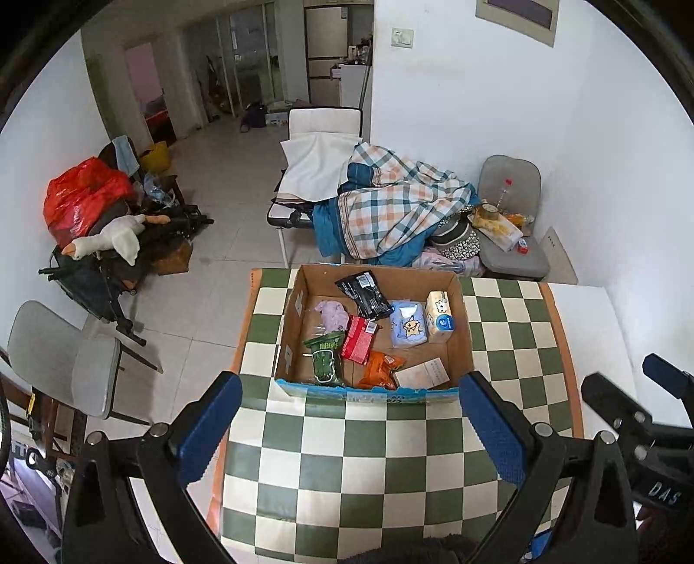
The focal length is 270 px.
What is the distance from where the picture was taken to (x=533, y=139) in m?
0.876

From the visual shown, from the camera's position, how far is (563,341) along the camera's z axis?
1.757ft

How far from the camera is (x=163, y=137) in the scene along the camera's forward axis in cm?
304.7

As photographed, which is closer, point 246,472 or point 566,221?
point 246,472

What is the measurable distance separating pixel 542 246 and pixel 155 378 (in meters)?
2.222

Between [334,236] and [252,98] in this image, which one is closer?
[334,236]

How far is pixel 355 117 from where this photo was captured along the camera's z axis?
3.617ft

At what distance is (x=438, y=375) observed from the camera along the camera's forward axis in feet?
1.582

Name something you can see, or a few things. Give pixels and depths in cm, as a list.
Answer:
- plaid blanket (390, 212): 104.5 cm
- green-and-white checkered table (369, 469): 40.8 cm
- orange pack (380, 364): 46.6 cm
- open cardboard box (462, 330): 46.5 cm
- green pack (324, 362): 46.1 cm
- yellow tissue pack (439, 310): 50.9 cm

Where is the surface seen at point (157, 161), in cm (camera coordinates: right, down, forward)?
(-229.8, -159.9, 225.2)

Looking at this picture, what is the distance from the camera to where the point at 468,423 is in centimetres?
44.8

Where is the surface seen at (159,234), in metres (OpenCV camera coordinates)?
(-1.257, -0.401, 1.395)

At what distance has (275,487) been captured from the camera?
1.250 ft

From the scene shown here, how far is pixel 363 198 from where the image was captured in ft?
3.485

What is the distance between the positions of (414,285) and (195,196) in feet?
7.751

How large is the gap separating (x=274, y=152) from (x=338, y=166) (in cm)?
174.2

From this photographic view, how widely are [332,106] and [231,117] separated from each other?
3.579m

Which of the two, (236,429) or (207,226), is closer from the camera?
(236,429)
